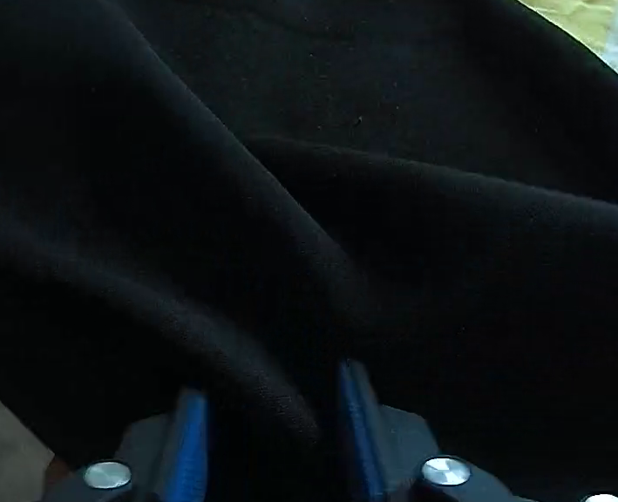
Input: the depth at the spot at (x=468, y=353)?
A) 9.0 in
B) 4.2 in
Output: B) 4.2 in
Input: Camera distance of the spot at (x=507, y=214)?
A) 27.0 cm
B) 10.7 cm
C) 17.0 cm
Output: B) 10.7 cm
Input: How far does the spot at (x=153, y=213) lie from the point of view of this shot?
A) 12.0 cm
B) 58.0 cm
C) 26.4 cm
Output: A) 12.0 cm
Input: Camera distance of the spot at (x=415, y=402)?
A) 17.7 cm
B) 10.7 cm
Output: B) 10.7 cm
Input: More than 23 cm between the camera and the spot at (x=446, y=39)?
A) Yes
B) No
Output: B) No
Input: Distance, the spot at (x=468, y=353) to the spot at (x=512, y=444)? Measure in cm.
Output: 2.3 cm
